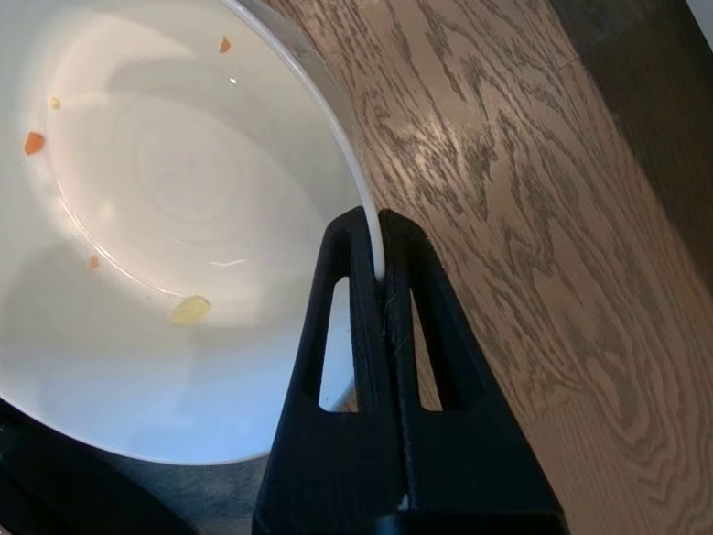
range delta the surface at (703,101) minus the surface at (54,232) = 40 centimeters
estimated depth of the surface at (269,326) = 19 centimeters
the surface at (105,96) observed depth = 16 centimeters
the surface at (183,242) camera range = 18 centimeters
the surface at (37,358) observed depth = 17 centimeters
